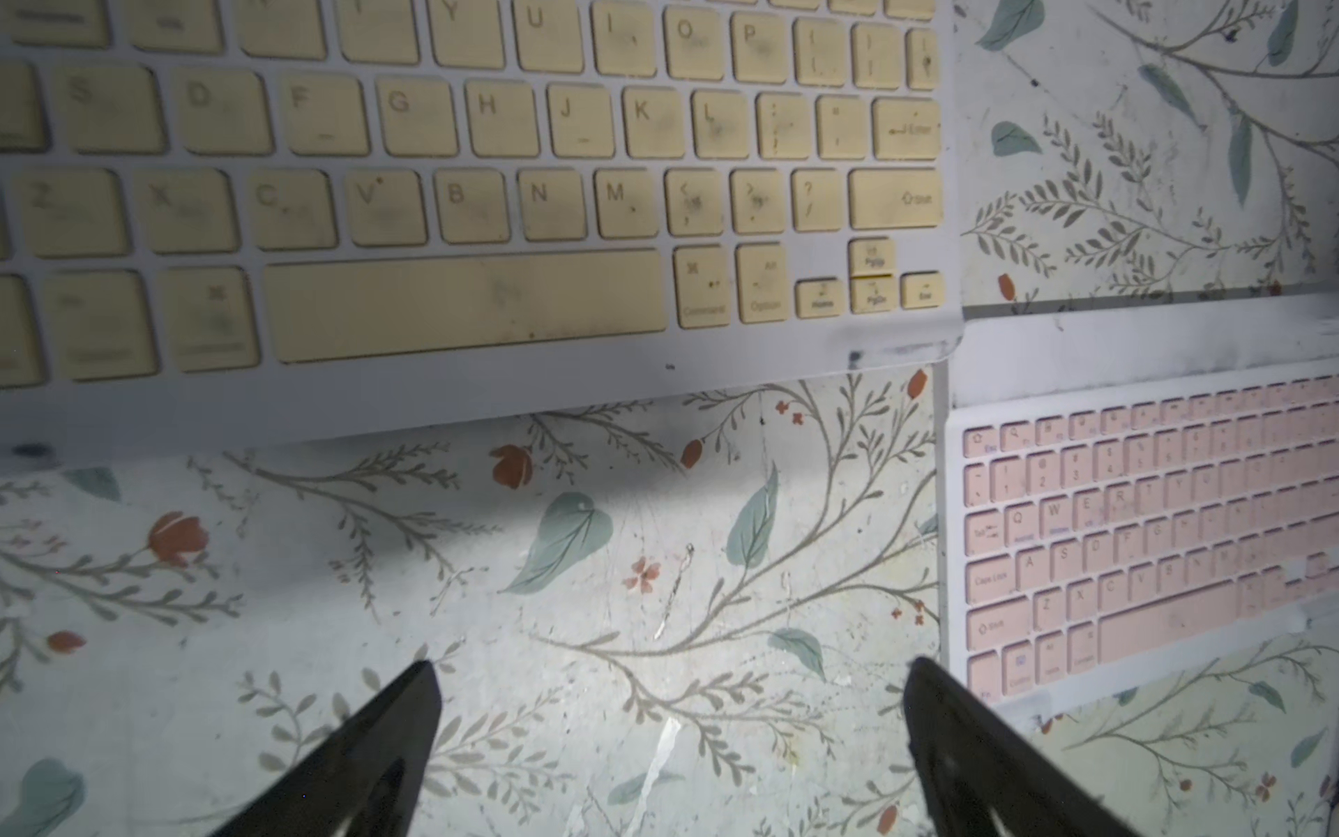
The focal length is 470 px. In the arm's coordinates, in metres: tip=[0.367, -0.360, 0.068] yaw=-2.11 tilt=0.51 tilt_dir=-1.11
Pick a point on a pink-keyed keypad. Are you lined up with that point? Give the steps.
Pink-keyed keypad: at (1146, 535)
Spot straight below the gripper: (622, 590)
Offset right in the picture ~ 0.221 m
Offset up in the picture ~ -0.002 m
Picture right, in the arm's axes = (cos(yaw), sin(yaw)) = (cos(-2.11), sin(-2.11)) = (-0.513, -0.858)
Picture up, in the arm's axes = (-sin(yaw), cos(yaw)) = (0.858, -0.513)
Move = offset right * picture right + offset up * picture up = 0.221 * (-0.513, -0.858) + (-0.002) * (0.858, -0.513) = (-0.115, -0.189) m
Goal = tip + move = (0.367, -0.360) + (-0.115, -0.189) = (0.252, -0.549) m
Distance to move = sqrt((-0.115)**2 + (-0.189)**2) = 0.221 m
Lined up (within 0.02 m)? 0.221 >= 0.02, so no
